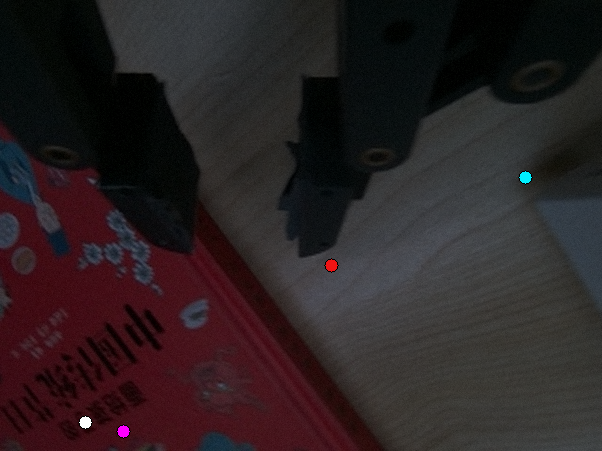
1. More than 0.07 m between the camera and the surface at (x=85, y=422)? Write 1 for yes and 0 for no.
1
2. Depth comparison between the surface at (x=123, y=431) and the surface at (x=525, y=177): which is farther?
The surface at (x=123, y=431).
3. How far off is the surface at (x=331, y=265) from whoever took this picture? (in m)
0.115 m.
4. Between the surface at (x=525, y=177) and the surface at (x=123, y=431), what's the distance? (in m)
0.156 m.
